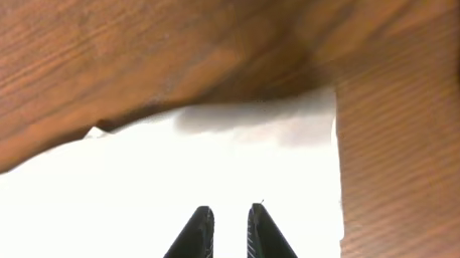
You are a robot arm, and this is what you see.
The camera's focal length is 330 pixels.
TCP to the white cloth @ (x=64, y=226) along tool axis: 11cm
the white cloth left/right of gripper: Left
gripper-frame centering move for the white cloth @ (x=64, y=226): Left 12cm, down 10cm
